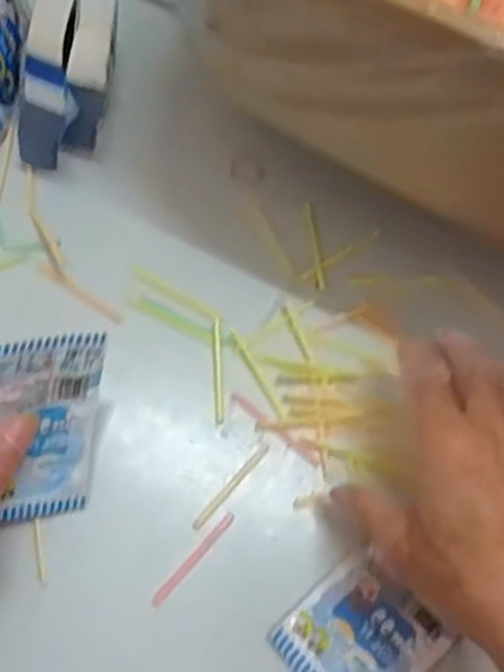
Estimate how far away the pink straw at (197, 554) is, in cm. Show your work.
Edges: (233, 514), (152, 605)
Actual size ~ 6.6 cm
Size in pixels = sqrt((233 - 152)**2 + (605 - 514)**2) = 122 px
Focal length ~ 770 px
Distance from the camera = focal length * actual size / size in pixels = 770 * 6.6 / 122 = 41.7 cm
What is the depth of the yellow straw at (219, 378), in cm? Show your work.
Edges: (217, 319), (219, 426)
Actual size ~ 6.3 cm
Size in pixels = sqrt((219 - 217)**2 + (426 - 319)**2) = 107 px
Distance from the camera = focal length * actual size / size in pixels = 770 * 6.3 / 107 = 45.3 cm
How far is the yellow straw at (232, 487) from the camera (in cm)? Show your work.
Edges: (268, 444), (193, 529)
Actual size ~ 6.3 cm
Size in pixels = sqrt((268 - 193)**2 + (529 - 444)**2) = 113 px
Distance from the camera = focal length * actual size / size in pixels = 770 * 6.3 / 113 = 42.9 cm
